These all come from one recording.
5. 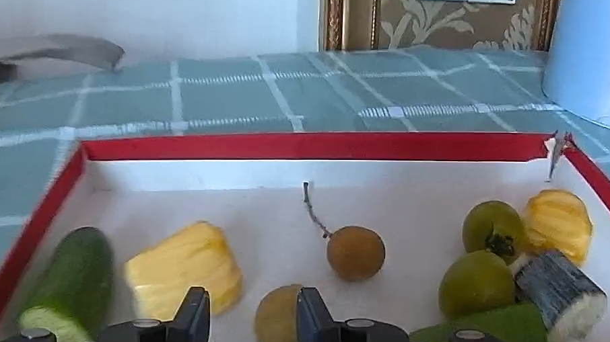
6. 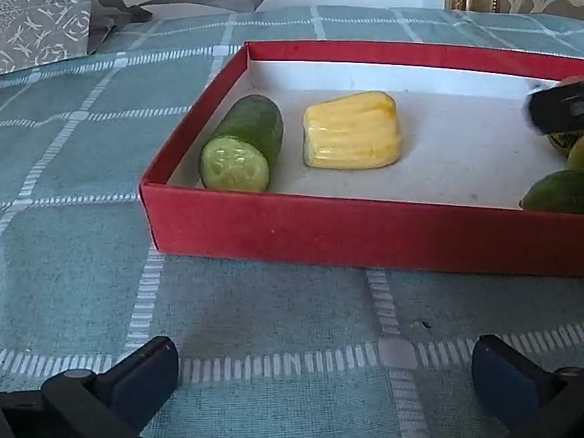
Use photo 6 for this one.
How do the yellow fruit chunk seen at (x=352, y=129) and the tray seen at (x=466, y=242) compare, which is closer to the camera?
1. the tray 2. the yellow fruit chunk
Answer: 1
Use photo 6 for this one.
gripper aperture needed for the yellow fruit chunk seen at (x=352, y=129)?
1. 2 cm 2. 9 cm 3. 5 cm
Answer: 3
